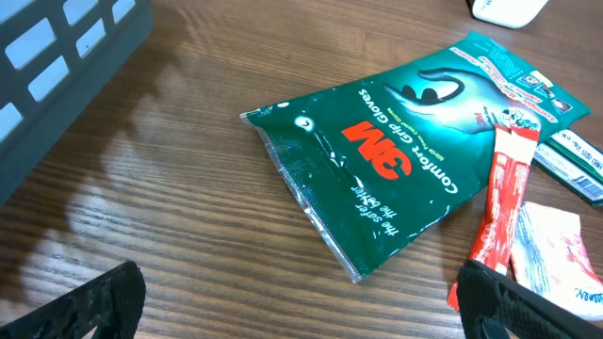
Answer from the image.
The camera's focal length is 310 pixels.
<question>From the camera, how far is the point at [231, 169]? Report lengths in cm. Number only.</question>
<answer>21.8</answer>
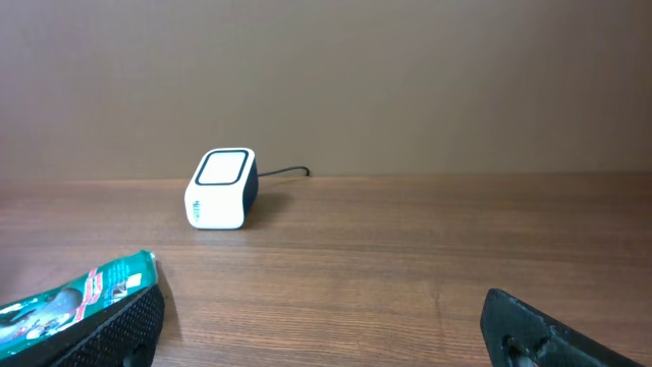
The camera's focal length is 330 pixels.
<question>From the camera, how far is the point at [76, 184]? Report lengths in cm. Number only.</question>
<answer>71.0</answer>
